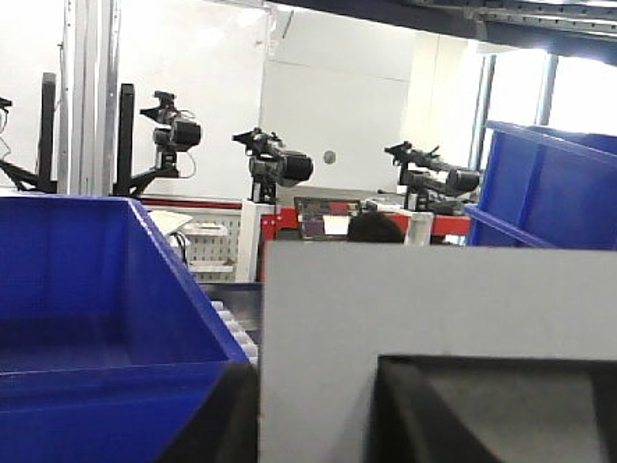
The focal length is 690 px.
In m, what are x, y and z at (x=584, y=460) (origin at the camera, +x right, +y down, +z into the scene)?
(0.050, 0.041, 0.124)

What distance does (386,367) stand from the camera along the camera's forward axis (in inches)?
4.47

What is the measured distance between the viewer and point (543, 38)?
1.13 metres

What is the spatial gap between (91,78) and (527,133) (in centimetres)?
168.4

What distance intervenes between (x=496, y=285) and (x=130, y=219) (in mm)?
807

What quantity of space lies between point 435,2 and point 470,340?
96.1 cm

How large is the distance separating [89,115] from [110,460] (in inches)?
79.66

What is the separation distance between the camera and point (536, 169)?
3.503 feet

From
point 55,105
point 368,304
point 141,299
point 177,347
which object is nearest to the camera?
point 368,304

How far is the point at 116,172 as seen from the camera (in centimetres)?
243.8

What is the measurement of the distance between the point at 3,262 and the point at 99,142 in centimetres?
155.3

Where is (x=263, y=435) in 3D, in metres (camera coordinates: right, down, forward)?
(-0.007, 0.034, 0.113)

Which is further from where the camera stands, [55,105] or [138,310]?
[55,105]

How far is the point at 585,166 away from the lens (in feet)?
3.21

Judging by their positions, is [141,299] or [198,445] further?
[141,299]

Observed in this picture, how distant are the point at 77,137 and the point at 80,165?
94mm

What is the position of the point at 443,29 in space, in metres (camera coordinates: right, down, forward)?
(0.213, -0.316, 1.079)

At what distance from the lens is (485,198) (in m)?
1.18

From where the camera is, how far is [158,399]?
0.48 metres

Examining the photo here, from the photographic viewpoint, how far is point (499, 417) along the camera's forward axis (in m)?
0.12

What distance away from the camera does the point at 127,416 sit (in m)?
0.48

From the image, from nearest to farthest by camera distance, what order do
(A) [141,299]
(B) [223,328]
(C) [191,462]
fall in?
(C) [191,462]
(B) [223,328]
(A) [141,299]

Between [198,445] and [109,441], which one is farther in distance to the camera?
[109,441]
